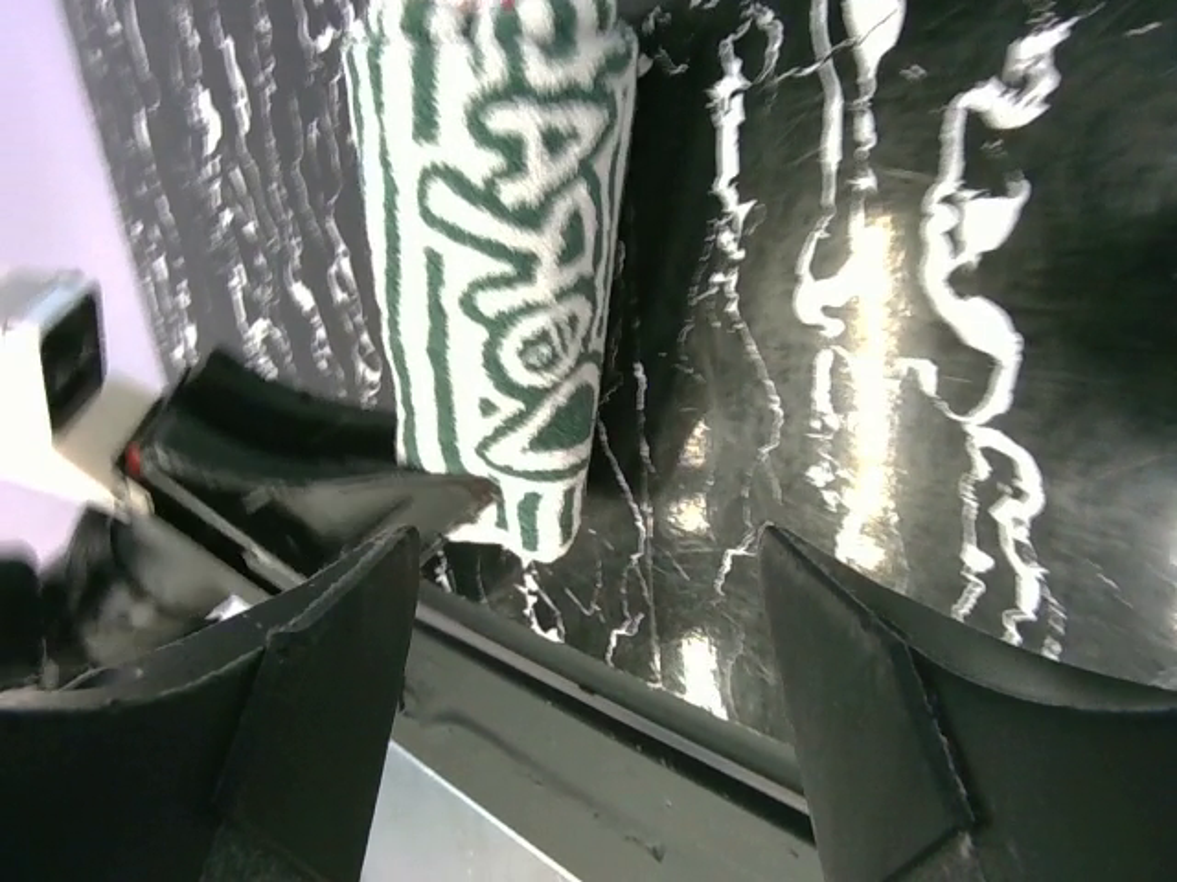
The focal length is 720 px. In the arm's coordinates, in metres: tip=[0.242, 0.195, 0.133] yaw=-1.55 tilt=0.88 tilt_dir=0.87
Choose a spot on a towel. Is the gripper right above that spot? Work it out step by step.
Towel: at (491, 105)
Spot straight below the gripper: (841, 417)
Error right in the image ≈ -0.073 m
Error up in the image ≈ 0.092 m
Image right, in the arm's axes = (cos(yaw), sin(yaw)) = (cos(-1.55), sin(-1.55)) = (0.021, -1.000)
Image up, in the arm's axes = (-sin(yaw), cos(yaw)) = (1.000, 0.021)
Move = error right * image right + error up * image up = -0.073 * (0.021, -1.000) + 0.092 * (1.000, 0.021) = (0.090, 0.075) m
New position = tip + move = (0.242, 0.195) + (0.090, 0.075) = (0.332, 0.270) m
Distance to move = sqrt(0.090^2 + 0.075^2) = 0.117 m
Lined up (within 0.02 m)? 0.117 >= 0.02, so no
